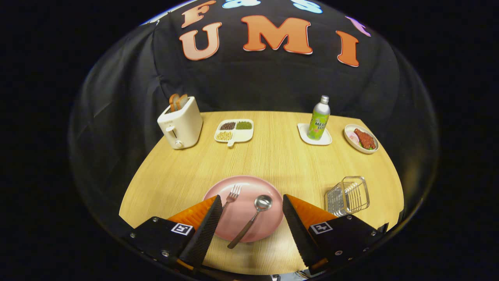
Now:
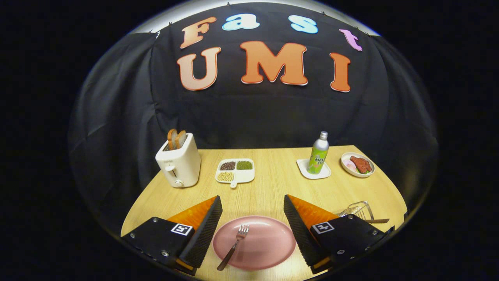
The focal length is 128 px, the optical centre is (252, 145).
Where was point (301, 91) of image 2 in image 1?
[306, 59]
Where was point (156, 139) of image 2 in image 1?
[161, 107]
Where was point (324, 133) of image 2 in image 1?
[325, 97]
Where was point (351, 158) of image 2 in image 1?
[355, 131]
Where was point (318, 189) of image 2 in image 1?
[316, 156]
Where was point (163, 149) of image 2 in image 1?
[165, 112]
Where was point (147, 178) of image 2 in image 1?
[152, 145]
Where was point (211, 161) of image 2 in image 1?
[212, 122]
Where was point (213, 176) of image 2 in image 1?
[212, 136]
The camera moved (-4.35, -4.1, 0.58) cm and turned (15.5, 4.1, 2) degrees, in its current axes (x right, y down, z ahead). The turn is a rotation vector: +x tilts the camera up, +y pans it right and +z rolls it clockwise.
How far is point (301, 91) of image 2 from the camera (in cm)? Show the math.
Same point in image 1: (306, 59)
Lens distortion: too large to triangulate
Depth by eye: about 62.8 cm
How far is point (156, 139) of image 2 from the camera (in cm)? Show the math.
Same point in image 1: (161, 107)
Lens distortion: too large to triangulate
Depth by eye: about 78.2 cm
